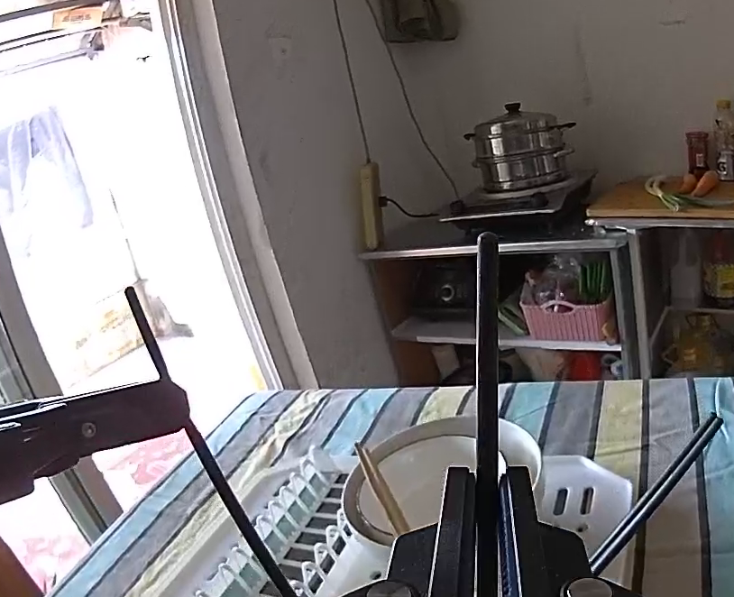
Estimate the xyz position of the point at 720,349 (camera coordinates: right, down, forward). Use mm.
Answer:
(991, 132, 1335)

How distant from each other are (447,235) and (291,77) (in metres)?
0.59

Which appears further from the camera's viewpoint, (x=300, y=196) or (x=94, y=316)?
(x=94, y=316)

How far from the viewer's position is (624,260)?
1.12 meters

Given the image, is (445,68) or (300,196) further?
(445,68)

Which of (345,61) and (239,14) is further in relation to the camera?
(345,61)

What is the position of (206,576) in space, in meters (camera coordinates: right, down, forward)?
(-0.161, 0.249, 0.456)

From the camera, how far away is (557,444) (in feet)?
1.65

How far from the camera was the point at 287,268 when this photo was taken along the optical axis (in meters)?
1.39

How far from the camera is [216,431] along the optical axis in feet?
2.47

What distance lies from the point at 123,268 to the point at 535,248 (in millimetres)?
2978

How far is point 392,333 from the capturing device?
1.65 m

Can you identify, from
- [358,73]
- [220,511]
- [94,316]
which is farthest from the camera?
[94,316]

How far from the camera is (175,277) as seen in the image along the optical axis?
3.19 metres

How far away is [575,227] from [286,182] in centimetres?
71.3

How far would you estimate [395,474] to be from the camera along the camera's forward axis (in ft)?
1.43

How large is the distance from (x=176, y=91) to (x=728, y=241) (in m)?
1.48

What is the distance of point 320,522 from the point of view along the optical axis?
49.6cm

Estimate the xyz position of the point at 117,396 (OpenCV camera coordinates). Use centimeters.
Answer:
(-8.0, 2.9, 16.2)

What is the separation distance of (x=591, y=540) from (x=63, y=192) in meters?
2.83

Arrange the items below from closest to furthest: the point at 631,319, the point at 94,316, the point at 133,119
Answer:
the point at 631,319, the point at 133,119, the point at 94,316

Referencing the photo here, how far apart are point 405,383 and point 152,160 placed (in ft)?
6.72

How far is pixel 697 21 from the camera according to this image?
3.836 feet
